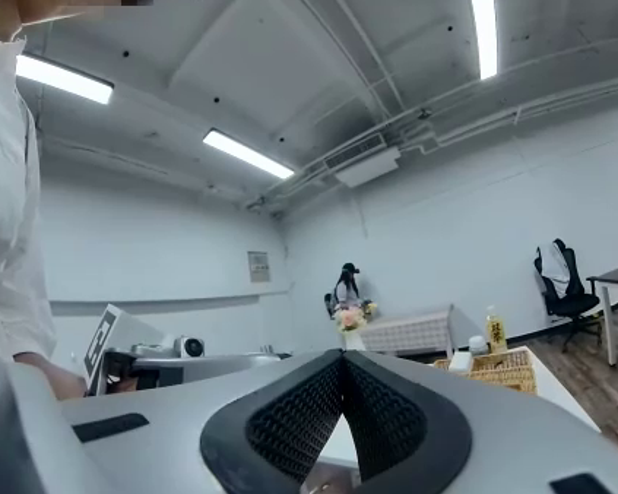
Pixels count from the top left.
Operator: Camera distance of the wicker box at (507, 373) in m?
Robot: 0.38 m
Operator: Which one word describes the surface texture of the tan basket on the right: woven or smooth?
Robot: Woven
Operator: Need depth of point (360, 186) from the camera. Use m.
Robot: 3.52 m
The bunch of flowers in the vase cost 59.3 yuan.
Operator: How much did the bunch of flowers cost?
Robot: 59.3 yuan
Operator: Next, the distance between the wicker box at (507, 373) and point (309, 342). Use m.
Robot: 3.68 m
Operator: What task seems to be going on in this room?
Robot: A gripper seems to be in use at a white table, though the exact task isn't clear.
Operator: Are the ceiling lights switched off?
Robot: No, the ceiling lights are on.
